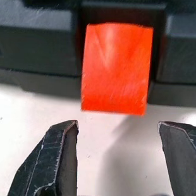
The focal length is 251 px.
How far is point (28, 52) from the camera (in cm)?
11.5
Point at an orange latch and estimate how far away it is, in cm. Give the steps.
Pixel: (117, 66)
Edges: (113, 113), (120, 22)
Span in the image = sqrt((120 - 113)^2 + (113 - 22)^2) = 91 px
True span ≈ 3.7 cm
Depth = focal length * true span / span in the image = 251 * 3.7 / 91 = 10.2 cm
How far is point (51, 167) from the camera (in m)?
0.069
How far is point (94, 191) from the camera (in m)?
0.127
